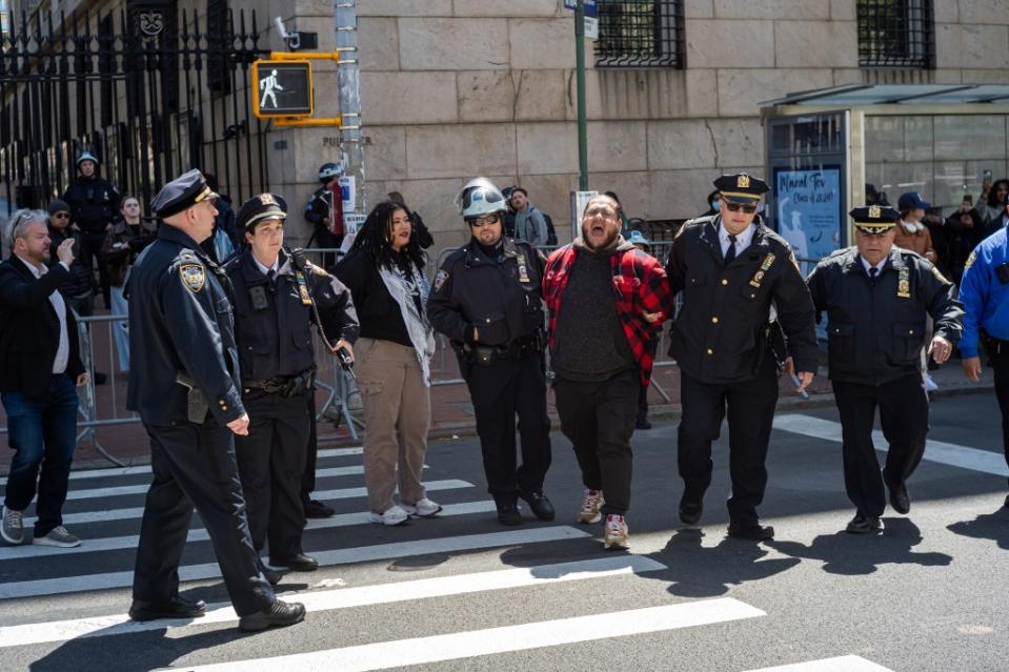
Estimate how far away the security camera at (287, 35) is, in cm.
1382.4
